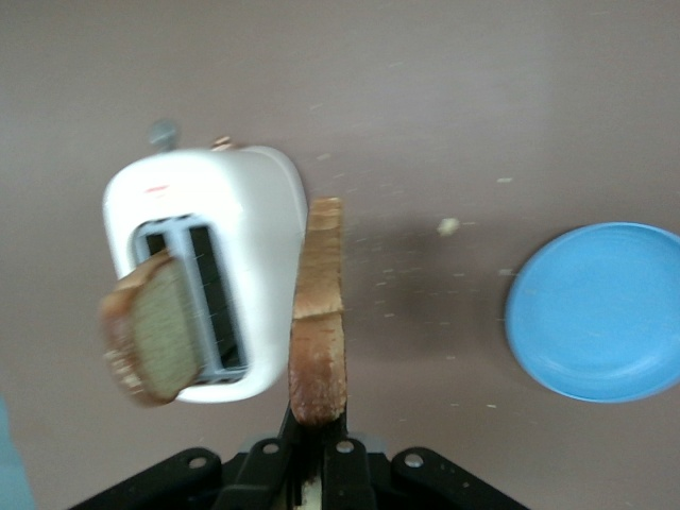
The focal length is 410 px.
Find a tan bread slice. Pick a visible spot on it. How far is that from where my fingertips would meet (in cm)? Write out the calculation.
Where the fingertips would meet: at (317, 415), depth ~ 16.4 cm
Tan bread slice: at (145, 316), depth ~ 30.0 cm
Ahead = object depth - fingertip depth = 30.0 - 16.4 = 13.6 cm
Right of the fingertips ~ -13.5 cm
Down from the fingertips ~ -2.1 cm
Distance = sqrt(ahead**2 + right**2 + down**2) = sqrt(13.6**2 + (-13.5)**2 + (-2.1)**2) = 19.3 cm
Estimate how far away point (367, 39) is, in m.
0.421
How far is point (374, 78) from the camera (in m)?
0.429
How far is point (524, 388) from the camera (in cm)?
48.2
